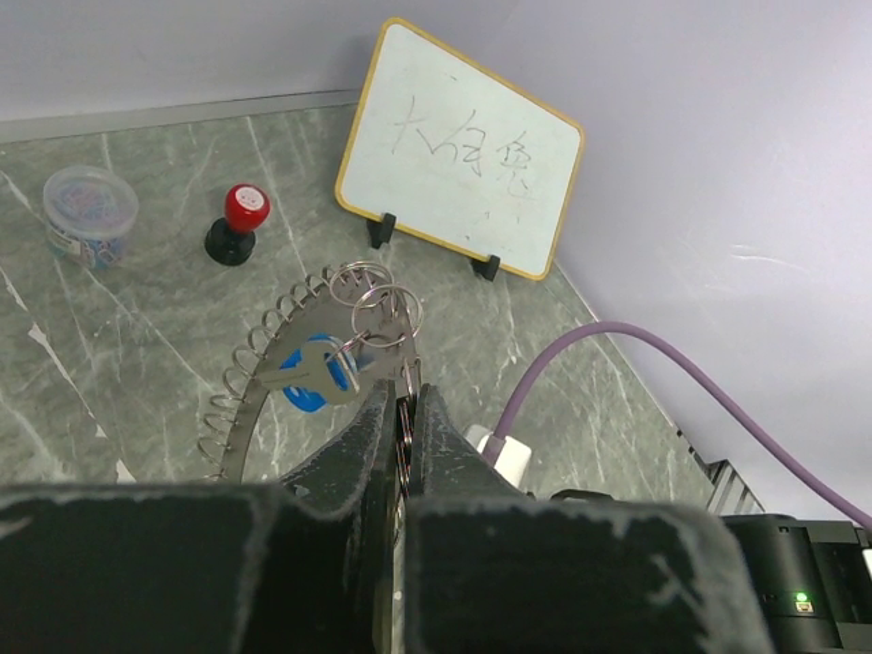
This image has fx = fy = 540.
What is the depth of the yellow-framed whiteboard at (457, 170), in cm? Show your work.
Real size ~ 21.2 cm
Endpoints: (431, 240), (494, 73)
Apparent size = sqrt((494 - 431)**2 + (240 - 73)**2) = 178 px
Depth = focal length * real size / apparent size = 540 * 21.2 / 178 = 64.3 cm
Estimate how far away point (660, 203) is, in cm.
71.6
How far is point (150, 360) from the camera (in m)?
0.41
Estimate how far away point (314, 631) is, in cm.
5.9
